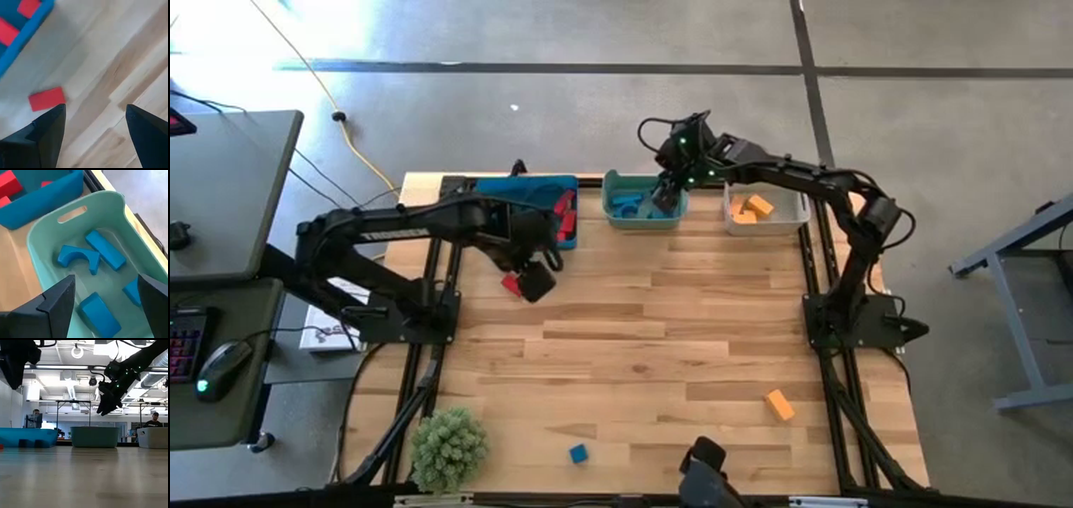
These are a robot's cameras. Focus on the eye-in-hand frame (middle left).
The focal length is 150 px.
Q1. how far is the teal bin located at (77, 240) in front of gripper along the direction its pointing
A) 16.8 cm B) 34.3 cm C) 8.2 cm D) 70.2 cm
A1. A

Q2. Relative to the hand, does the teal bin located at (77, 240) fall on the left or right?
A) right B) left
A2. B

